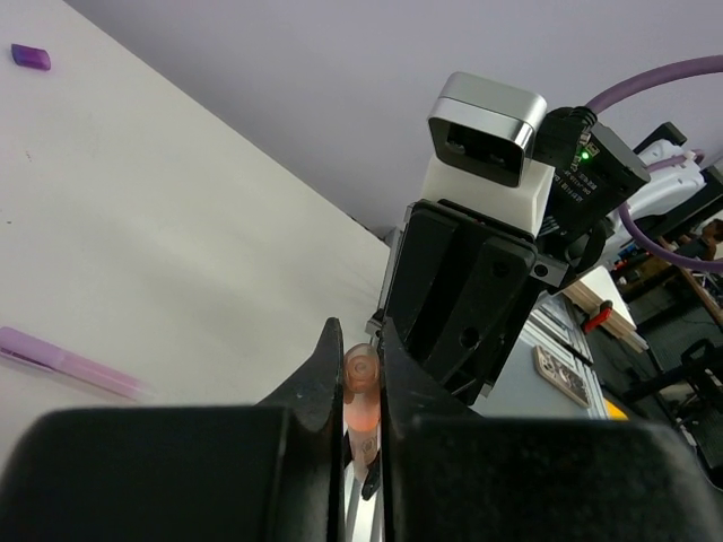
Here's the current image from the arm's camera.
Input: From this vantage point, how far off is point (429, 82)?
a: 67 cm
b: 100 cm
c: 225 cm
d: 150 cm
Output: a: 67 cm
Input: What distance is point (214, 181) from the camera at?
a: 58 cm
b: 36 cm
Output: a: 58 cm
Input: How far away does point (503, 29) sit from the point where this was shot?
a: 61 cm
b: 13 cm
c: 28 cm
d: 6 cm
Output: a: 61 cm
Input: Does point (375, 368) appear deeper in the image than point (69, 365)?
a: No
b: Yes
Output: a: No
Input: Q: distance between point (375, 368) and point (503, 29)?
a: 6 cm
b: 30 cm
c: 64 cm
d: 14 cm
Output: c: 64 cm
Input: Using depth, how far is point (69, 365) from point (682, 287)?
a: 1858 cm
b: 482 cm
c: 3646 cm
d: 947 cm
Output: b: 482 cm
Input: please estimate depth for point (682, 287)
a: 401 cm
b: 2219 cm
c: 1255 cm
d: 710 cm
Output: a: 401 cm
